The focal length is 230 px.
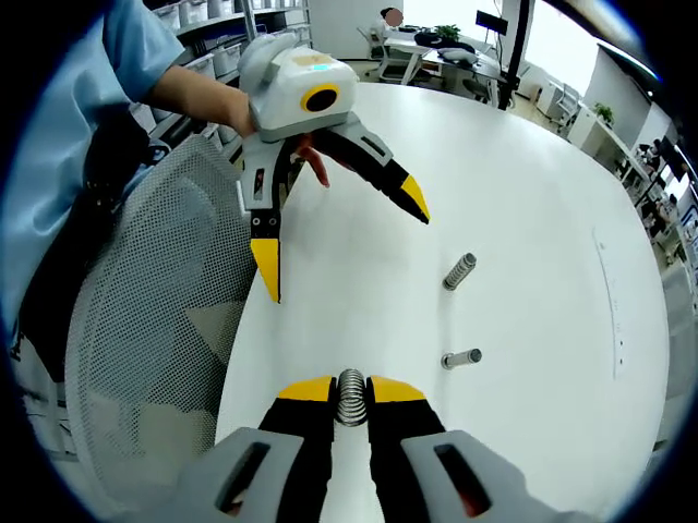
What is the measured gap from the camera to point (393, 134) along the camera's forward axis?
365 millimetres

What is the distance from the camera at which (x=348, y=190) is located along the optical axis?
299mm

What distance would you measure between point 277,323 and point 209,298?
10.7 centimetres

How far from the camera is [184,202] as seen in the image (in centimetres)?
19.9

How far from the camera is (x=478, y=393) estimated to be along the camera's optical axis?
18.2cm

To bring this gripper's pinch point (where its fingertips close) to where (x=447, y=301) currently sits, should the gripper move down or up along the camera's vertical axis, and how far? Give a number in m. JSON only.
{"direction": "up", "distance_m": 0.029}

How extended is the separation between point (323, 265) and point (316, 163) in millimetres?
114

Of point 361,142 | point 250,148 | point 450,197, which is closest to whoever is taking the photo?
point 250,148

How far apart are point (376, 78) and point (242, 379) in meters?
3.312

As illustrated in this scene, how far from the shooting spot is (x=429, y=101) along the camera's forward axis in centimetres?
44.9

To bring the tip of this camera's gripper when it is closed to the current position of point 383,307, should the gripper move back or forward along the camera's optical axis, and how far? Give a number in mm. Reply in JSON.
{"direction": "forward", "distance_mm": 102}

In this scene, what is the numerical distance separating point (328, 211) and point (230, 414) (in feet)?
0.864

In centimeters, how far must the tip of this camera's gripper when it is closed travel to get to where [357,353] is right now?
8.4

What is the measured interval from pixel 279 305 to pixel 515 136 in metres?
0.629

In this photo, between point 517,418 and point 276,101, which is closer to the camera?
point 276,101

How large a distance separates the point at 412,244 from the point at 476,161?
0.232 m

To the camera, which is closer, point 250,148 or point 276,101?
point 276,101

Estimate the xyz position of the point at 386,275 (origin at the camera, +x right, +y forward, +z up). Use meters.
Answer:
(0.036, 0.243, -0.005)

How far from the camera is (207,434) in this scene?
0.171 m

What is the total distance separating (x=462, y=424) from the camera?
0.557ft

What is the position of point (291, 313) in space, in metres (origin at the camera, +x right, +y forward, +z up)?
(-0.062, 0.227, -0.044)

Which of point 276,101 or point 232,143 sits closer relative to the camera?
point 276,101

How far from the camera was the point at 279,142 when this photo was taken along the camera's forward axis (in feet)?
0.505

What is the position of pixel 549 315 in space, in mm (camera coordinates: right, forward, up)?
(250, 210, -57)

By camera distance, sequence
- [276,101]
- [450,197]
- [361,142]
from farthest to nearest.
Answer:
1. [450,197]
2. [361,142]
3. [276,101]

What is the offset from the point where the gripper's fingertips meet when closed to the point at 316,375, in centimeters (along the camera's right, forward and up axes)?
(-3.8, 7.4, -3.7)

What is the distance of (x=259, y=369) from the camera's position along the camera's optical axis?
0.201 meters
